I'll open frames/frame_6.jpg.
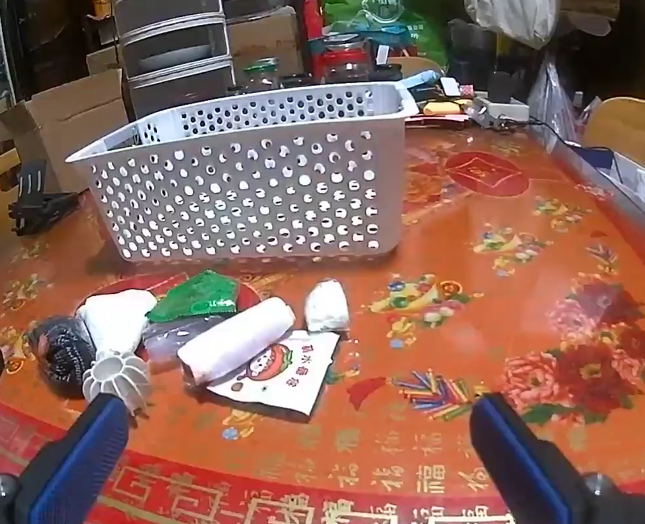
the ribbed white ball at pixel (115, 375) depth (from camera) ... 20.1 centimeters
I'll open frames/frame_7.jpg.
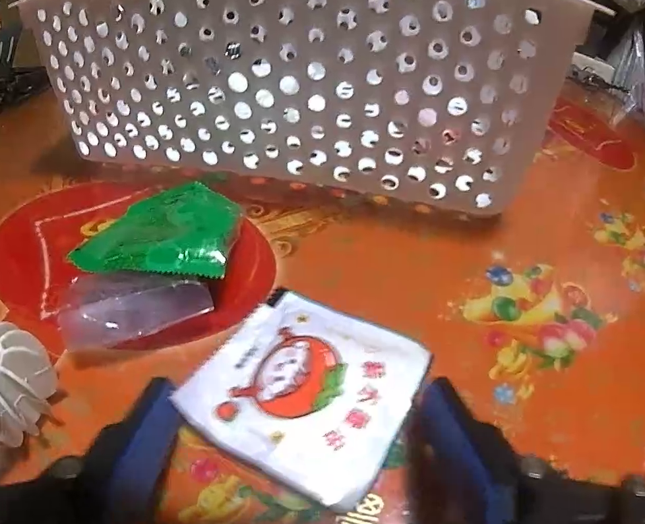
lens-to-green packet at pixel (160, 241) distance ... 14.7 centimeters
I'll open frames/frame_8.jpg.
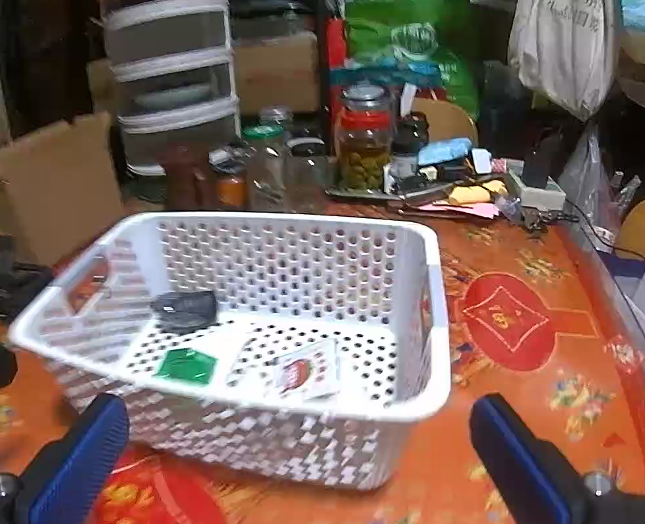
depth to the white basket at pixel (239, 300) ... 42.3 centimeters
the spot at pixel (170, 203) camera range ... 64.2 centimeters
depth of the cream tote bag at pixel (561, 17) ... 60.0 centimeters
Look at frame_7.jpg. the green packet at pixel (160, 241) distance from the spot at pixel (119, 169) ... 11.8 centimeters
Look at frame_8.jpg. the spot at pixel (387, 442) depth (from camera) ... 20.9 centimeters
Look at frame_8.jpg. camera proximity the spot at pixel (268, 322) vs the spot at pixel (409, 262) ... The spot at pixel (409, 262)
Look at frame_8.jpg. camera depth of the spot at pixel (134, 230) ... 39.0 centimeters
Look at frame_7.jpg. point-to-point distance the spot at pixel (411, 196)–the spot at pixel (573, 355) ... 10.6 centimeters
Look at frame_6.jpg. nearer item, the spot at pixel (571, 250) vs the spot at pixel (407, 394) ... The spot at pixel (407, 394)
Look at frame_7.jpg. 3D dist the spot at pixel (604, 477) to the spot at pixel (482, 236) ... 13.0 centimeters
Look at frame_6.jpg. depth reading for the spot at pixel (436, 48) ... 112.6 centimeters
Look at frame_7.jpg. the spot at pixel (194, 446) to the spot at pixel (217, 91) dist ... 14.9 centimeters
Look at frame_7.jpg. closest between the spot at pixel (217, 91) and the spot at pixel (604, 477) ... The spot at pixel (604, 477)
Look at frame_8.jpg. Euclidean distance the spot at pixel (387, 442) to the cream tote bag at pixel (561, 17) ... 83.9 centimeters
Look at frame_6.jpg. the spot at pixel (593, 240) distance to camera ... 33.5 centimeters
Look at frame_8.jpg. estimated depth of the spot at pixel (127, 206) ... 70.8 centimeters
